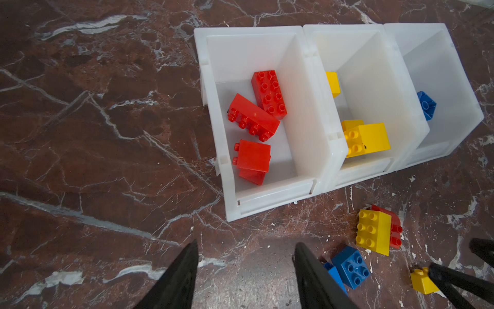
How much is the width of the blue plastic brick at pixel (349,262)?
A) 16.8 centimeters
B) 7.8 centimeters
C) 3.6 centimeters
C
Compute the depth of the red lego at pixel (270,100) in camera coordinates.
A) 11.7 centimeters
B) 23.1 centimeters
B
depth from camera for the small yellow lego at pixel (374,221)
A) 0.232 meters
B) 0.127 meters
A
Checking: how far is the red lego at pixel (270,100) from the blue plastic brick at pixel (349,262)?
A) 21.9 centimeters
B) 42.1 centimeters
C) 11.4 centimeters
A
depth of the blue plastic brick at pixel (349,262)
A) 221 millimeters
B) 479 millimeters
A
